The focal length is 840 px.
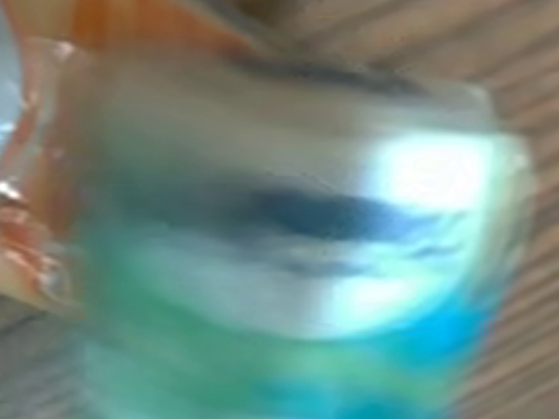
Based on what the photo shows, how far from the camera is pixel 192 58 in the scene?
10.9cm

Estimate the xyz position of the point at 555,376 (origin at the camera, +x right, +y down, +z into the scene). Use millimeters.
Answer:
(61, 37, 186)

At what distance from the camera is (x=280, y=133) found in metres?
0.10

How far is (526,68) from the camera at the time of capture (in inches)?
6.29

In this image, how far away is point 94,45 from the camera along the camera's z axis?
0.11 metres

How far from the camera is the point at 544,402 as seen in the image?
187 mm

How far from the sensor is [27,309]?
0.15 meters

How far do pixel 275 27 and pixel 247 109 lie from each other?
0.149ft

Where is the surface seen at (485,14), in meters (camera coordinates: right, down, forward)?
(0.036, -0.034, 0.154)

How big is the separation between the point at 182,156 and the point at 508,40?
7.9cm

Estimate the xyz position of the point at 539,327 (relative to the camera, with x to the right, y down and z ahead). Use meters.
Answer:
(0.055, 0.025, 0.180)

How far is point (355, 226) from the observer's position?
10.2 centimetres

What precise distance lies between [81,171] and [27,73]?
0.01 metres

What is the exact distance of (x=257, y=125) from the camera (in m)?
0.10

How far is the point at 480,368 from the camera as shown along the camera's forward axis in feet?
0.59

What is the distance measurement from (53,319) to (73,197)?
4.7cm
